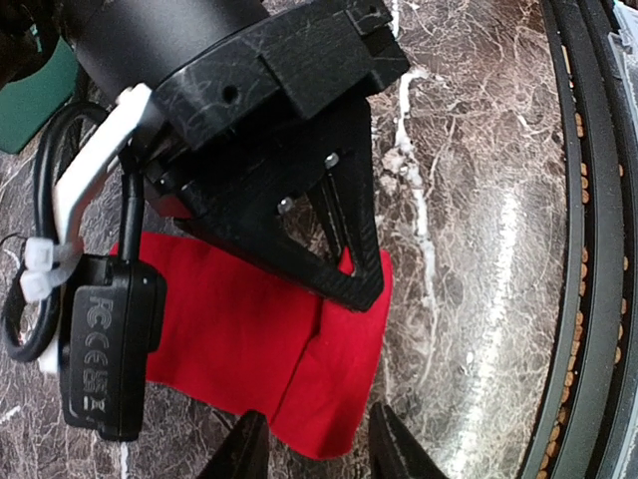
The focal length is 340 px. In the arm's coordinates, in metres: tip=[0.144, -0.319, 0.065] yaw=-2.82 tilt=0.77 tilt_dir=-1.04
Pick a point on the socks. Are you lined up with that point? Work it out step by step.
Socks: pixel (329, 390)
Spot straight below the gripper: (336, 401)
Offset right in the image ≈ -0.003 m
Offset up in the image ≈ 0.005 m
Image right, in the arm's axes = (cos(yaw), sin(yaw)) = (cos(-2.82), sin(-2.82)) = (-0.949, -0.316)
Image up, in the arm's axes = (-sin(yaw), cos(yaw)) = (0.316, -0.949)
Move = offset right × image right + offset up × image up = -0.003 × (-0.949, -0.316) + 0.005 × (0.316, -0.949) = (0.004, -0.004) m
New position = tip + move = (0.144, -0.319) + (0.004, -0.004) = (0.148, -0.323) m
Distance to move = √(0.004² + (-0.004)²) = 0.006 m
Lined up (within 0.02 m)? 0.006 < 0.02, so yes
